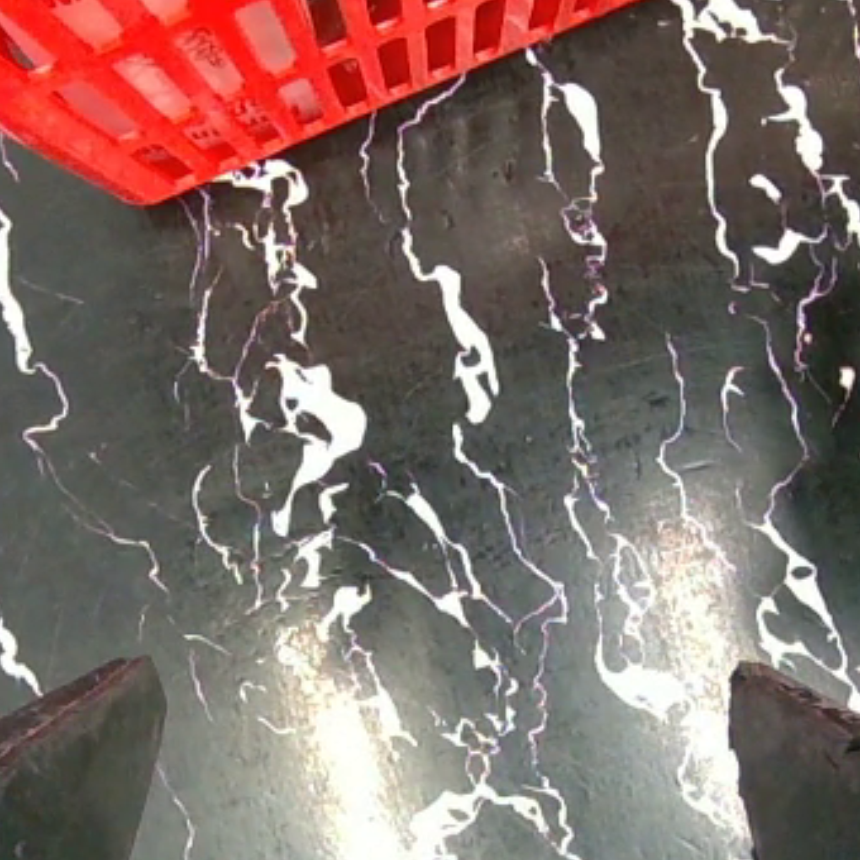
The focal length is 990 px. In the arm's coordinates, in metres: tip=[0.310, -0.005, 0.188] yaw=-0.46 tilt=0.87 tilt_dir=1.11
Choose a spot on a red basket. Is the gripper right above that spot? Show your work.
Red basket: pixel (158, 64)
Where the gripper would land: (446, 616)
Gap right in the image ~ -0.066 m
Gap up in the image ~ 0.130 m
Image right, in the arm's axes = (cos(yaw), sin(yaw)) = (cos(-0.46), sin(-0.46)) = (0.896, -0.444)
Image up, in the arm's axes = (-sin(yaw), cos(yaw)) = (0.444, 0.896)
Move = gap right * image right + gap up * image up = -0.066 * (0.896, -0.444) + 0.130 * (0.444, 0.896) = (-0.001, 0.146) m
New position = tip + move = (0.310, -0.005) + (-0.001, 0.146) = (0.309, 0.141) m
Distance to move = sqrt((-0.001)**2 + 0.146**2) = 0.146 m
Lined up (within 0.02 m)? 0.146 >= 0.02, so no
